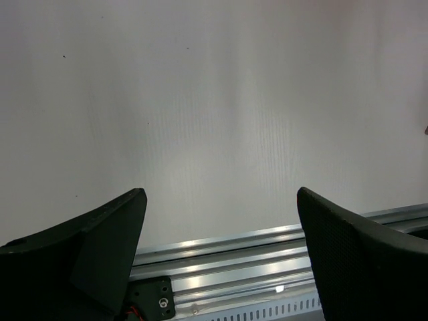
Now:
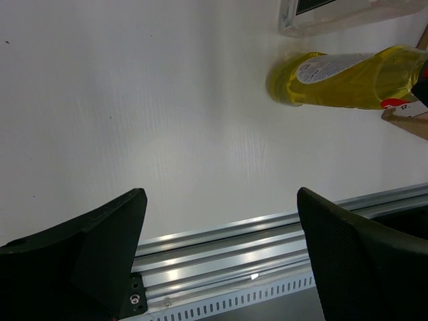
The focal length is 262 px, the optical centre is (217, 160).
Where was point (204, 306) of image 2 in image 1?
[232, 316]
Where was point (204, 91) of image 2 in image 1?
[234, 101]
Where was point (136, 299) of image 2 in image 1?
[165, 303]
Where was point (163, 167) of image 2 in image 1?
[194, 173]
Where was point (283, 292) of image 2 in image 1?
[314, 307]
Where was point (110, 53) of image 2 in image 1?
[149, 66]
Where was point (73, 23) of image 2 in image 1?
[119, 39]
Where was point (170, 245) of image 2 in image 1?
[198, 251]
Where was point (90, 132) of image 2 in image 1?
[128, 138]
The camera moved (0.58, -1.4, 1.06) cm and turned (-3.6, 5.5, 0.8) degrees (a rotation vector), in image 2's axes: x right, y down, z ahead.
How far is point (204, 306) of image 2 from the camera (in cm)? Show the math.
In image 1: (232, 316)
Lens distortion: small
Without the rotation = (232, 316) rotated by (3.6, -5.5, -0.8) degrees = (209, 294)
Parallax in y = 294 - 306 = -12 px
Pixels from centre = 294 - 160 = 134 px
Depth = (focal length * move down - pixels from centre * move ahead) / parallax = (262 * (-1.4) - 134 * 1.06) / (-12) = (-366.8 - 142.04) / (-12) = -508.84 / (-12) = 42.4 cm
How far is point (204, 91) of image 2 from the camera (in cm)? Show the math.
In image 1: (234, 101)
Lens distortion: small
Without the rotation = (234, 101) rotated by (3.6, -5.5, -0.8) degrees = (208, 83)
Parallax in y = 83 - 91 = -8 px, too small to triangulate
Depth by eye ~ 33.2 cm
